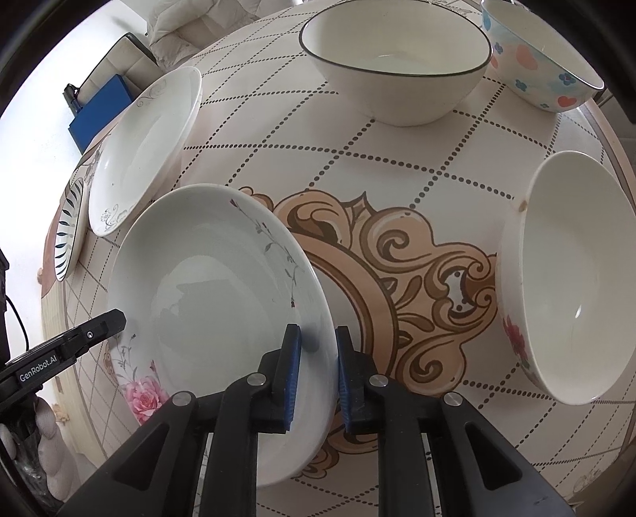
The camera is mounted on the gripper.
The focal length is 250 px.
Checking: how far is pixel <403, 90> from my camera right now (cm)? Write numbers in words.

nine centimetres

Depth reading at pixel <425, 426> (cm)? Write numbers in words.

six centimetres

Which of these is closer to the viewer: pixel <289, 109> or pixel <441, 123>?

pixel <441, 123>

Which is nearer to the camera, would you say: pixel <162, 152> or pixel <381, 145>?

pixel <381, 145>

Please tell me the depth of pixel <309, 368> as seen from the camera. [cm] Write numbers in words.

eleven centimetres

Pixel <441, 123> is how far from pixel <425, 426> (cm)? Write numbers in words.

seventeen centimetres

